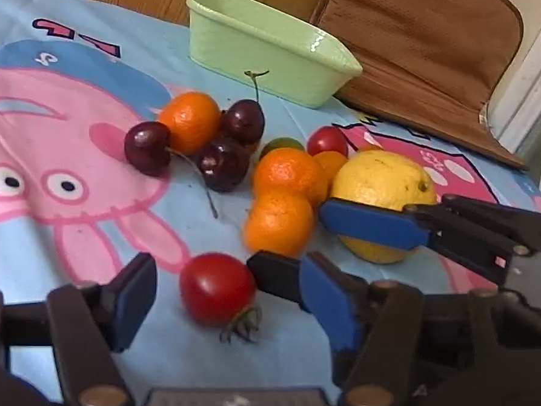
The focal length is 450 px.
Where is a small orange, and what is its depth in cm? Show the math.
Location: (192, 117)
Opposite edges: (173, 98), (207, 143)
Span in the image = √((207 - 173)² + (143 - 98)²) = 56 px
Physical span ≈ 3.2 cm
Distance from the camera = focal length × physical span / span in the image = 450 × 3.2 / 56 = 25.7 cm
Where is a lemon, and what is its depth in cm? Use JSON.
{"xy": [388, 180], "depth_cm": 24.1}
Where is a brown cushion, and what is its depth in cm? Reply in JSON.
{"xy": [435, 37], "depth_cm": 61.1}
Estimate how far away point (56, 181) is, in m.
0.209
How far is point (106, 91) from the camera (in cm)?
29.4
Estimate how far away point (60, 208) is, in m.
0.196
